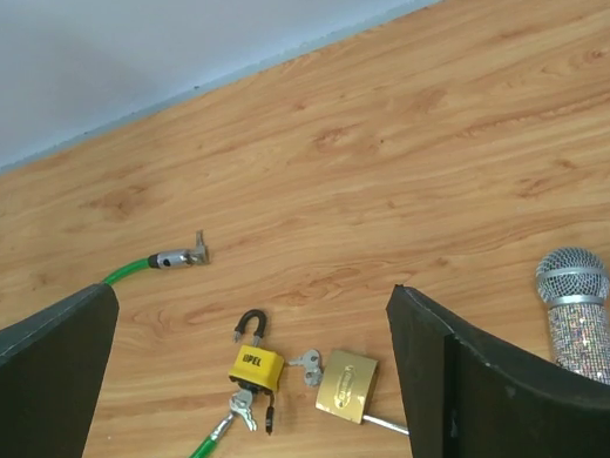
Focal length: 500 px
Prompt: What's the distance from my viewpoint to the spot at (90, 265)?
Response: 67.2 cm.

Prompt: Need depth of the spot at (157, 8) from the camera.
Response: 64.0 cm.

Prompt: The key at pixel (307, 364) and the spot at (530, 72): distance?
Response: 37.1 cm.

